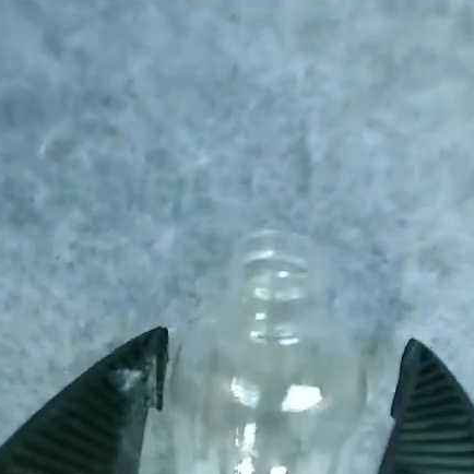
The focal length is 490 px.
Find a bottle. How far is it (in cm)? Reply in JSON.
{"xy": [267, 400], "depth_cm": 12.5}
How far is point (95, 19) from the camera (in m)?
0.09
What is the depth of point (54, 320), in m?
0.13
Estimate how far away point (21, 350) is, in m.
0.14
